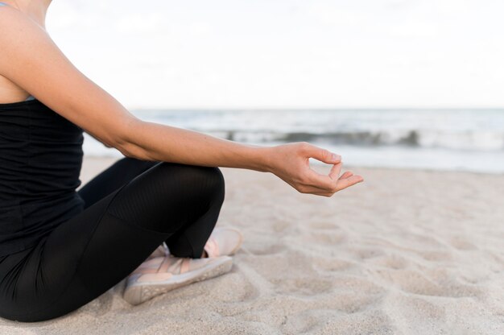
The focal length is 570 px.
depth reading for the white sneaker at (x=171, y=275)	115 cm
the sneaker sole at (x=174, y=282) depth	114 cm
